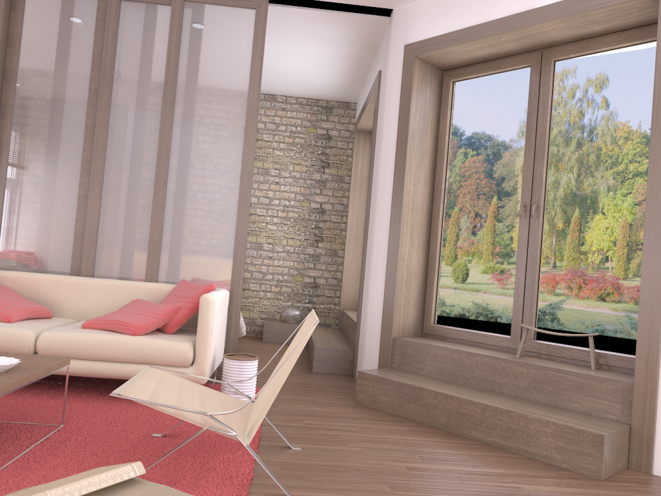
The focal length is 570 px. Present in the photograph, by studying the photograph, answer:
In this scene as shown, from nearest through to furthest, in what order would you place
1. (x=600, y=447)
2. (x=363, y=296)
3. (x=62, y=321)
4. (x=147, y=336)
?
1. (x=600, y=447)
2. (x=147, y=336)
3. (x=62, y=321)
4. (x=363, y=296)

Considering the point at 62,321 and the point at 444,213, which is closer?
the point at 62,321

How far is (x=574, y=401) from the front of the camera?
11.6 feet

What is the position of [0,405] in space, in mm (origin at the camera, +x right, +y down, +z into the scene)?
(-1954, 930, 3388)

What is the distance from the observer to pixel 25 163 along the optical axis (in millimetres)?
4772

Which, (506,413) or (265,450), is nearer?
(265,450)

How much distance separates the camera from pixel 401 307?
15.2 feet

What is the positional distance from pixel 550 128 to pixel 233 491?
3287 millimetres

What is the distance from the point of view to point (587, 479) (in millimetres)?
3005

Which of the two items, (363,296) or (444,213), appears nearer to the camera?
(444,213)

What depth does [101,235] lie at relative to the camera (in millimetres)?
4756

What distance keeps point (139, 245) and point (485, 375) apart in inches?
115

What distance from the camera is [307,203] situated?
302 inches

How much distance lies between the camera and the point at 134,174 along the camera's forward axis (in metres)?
4.79

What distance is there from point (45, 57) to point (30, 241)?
1.55m

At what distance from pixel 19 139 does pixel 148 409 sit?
2.70m

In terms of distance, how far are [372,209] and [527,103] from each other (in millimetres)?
1565

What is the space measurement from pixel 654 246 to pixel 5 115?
4914mm

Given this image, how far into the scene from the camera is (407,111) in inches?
183

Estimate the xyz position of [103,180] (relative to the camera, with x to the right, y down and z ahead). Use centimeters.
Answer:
(-189, -56, 477)

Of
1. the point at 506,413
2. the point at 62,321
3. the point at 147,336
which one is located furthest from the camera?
the point at 62,321

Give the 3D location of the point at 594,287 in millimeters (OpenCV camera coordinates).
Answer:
(1781, 268, 3867)

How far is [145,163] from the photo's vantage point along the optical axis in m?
4.80
